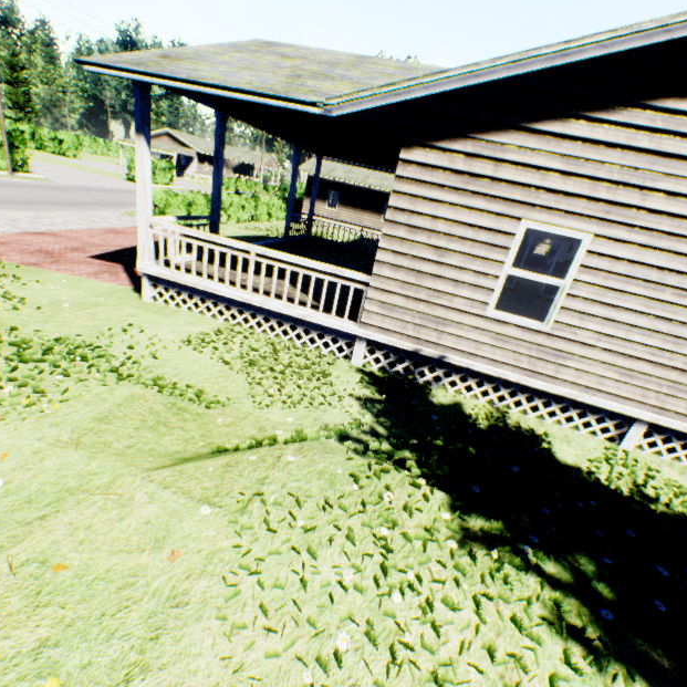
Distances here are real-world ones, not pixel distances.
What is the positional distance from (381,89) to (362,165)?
37.6 ft

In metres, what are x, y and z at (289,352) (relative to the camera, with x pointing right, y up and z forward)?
(-1.07, -0.17, 6.94)

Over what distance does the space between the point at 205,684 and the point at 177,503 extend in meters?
1.27

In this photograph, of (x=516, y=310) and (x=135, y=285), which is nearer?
(x=135, y=285)

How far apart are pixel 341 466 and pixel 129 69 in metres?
6.92

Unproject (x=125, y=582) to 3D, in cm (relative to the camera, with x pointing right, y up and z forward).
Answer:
(-143, -156, 232)

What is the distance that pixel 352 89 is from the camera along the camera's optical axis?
6.12 metres

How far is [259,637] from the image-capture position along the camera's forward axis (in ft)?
7.07

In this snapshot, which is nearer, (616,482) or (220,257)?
(616,482)

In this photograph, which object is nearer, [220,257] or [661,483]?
[661,483]

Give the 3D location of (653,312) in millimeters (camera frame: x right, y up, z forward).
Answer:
(4757, 479, 5450)

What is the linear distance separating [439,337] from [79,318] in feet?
21.9

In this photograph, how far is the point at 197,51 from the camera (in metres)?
7.59

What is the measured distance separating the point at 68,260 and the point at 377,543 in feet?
39.1

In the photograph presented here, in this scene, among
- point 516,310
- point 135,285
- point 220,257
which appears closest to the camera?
point 135,285

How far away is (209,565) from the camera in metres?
2.50

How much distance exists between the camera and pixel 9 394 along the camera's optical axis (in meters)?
3.84

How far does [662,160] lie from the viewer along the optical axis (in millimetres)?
4814

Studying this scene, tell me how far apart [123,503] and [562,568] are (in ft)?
12.0

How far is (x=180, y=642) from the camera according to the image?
6.80ft

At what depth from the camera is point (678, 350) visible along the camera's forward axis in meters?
5.53

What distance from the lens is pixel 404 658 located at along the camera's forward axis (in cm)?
220

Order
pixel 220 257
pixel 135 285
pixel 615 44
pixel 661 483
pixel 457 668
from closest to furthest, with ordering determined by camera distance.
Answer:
pixel 457 668
pixel 615 44
pixel 661 483
pixel 135 285
pixel 220 257
